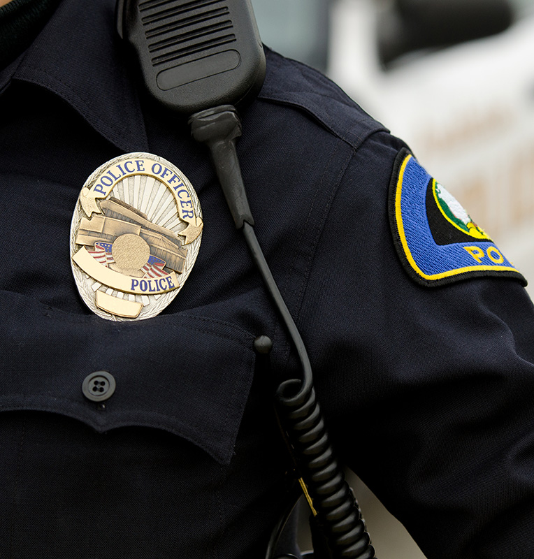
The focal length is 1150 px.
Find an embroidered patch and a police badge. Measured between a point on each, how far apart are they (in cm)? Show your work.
Embroidered patch: at (438, 230), depth ≈ 51.3 cm
Police badge: at (133, 237), depth ≈ 48.4 cm
Difference in the image plane ≈ 13.3 cm
Depth difference = 51.3 − 48.4 = 2.9 cm
Total distance = √(difference in the image plane² + depth difference²) = √(13.3² + 2.9²) = 13.6 cm
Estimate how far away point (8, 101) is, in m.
0.506
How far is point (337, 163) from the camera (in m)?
0.500
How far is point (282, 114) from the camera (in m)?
0.514
